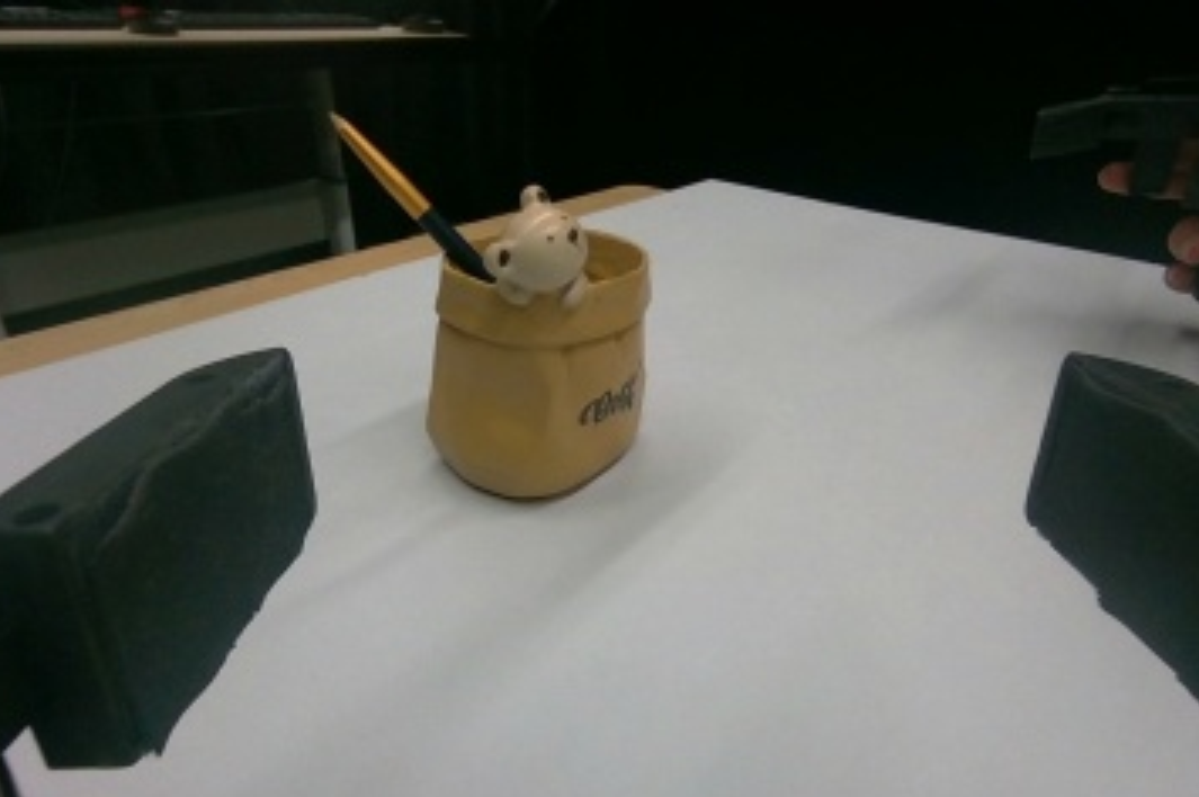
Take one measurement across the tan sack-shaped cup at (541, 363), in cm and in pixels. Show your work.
True span ~ 7.4 cm
Endpoints: (434, 356), (643, 370)
Span in pixels = sqrt((643 - 434)**2 + (370 - 356)**2) = 209 px
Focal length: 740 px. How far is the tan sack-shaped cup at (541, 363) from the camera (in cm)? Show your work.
Depth = focal length * true span / span in pixels = 740 * 7.4 / 209 = 26.2 cm
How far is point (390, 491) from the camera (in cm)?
26.4
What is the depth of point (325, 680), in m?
0.190
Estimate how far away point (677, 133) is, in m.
1.365
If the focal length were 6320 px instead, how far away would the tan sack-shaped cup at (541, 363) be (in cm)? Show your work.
Depth = focal length * true span / span in pixels = 6320 * 7.4 / 209 = 223.8 cm
